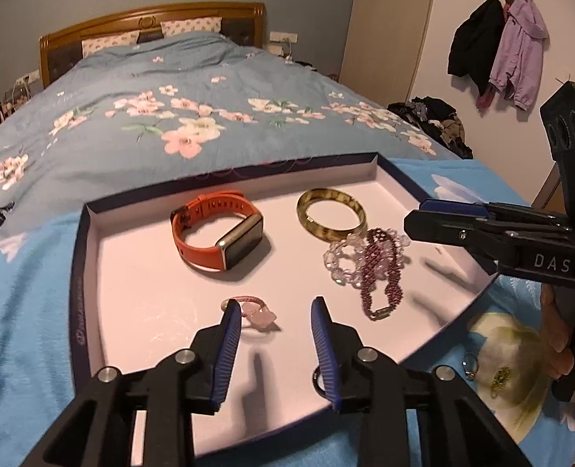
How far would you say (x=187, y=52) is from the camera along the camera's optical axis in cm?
123.9

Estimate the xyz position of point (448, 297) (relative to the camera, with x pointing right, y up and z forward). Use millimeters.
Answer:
(133, -52, 186)

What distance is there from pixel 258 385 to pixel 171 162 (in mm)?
347

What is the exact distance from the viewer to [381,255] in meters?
0.19

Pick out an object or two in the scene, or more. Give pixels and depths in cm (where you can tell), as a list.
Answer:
- bangle (331, 214)
- orange watch (217, 236)
- blue towel (15, 305)
- shallow tray (92, 262): 15.4 cm
- clear bead bracelet (338, 262)
- pink hair tie (256, 316)

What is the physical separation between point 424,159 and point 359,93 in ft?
6.32

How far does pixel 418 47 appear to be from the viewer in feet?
4.58

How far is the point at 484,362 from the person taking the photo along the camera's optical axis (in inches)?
5.63

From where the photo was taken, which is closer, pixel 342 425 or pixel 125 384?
pixel 125 384

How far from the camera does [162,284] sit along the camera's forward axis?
0.16 meters

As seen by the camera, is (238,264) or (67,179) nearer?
(238,264)

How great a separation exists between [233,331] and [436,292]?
0.548 ft

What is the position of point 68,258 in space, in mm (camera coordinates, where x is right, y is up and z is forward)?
(-173, -19, 156)

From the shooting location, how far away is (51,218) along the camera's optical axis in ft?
0.84

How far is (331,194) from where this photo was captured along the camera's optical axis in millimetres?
250

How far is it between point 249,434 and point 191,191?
0.590ft

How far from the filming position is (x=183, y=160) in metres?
0.38

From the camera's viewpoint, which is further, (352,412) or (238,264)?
(238,264)
